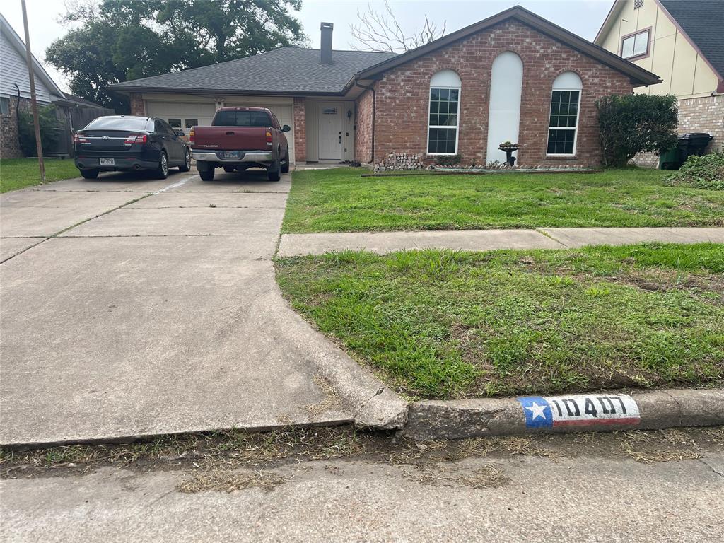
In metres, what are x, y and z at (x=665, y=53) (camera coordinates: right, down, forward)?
(12.77, -9.17, 21.88)

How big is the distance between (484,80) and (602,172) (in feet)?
15.2

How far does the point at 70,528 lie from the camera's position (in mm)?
2143

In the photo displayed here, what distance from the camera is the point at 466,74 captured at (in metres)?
16.3

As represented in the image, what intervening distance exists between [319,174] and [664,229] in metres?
11.0

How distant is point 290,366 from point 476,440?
130 centimetres

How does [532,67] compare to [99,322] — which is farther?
[532,67]

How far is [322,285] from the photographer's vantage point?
478 cm

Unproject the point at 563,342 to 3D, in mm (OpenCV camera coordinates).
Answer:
(1345, 473, 3467)

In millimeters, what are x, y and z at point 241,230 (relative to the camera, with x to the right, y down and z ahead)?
(-1725, -582, 7445)

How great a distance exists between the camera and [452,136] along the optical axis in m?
17.0

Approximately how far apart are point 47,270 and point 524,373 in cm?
487

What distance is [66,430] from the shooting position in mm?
2758

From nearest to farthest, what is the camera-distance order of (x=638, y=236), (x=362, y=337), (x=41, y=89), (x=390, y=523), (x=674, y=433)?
(x=390, y=523)
(x=674, y=433)
(x=362, y=337)
(x=638, y=236)
(x=41, y=89)

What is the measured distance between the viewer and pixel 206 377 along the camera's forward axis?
3309mm

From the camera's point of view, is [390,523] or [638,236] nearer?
[390,523]

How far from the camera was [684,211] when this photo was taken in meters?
8.22

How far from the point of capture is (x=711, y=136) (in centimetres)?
1808

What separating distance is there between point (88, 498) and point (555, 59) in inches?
695

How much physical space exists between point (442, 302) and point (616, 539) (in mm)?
2290

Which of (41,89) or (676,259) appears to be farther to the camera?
(41,89)

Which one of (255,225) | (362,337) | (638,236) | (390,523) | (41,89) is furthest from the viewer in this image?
(41,89)

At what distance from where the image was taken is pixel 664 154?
58.3 feet
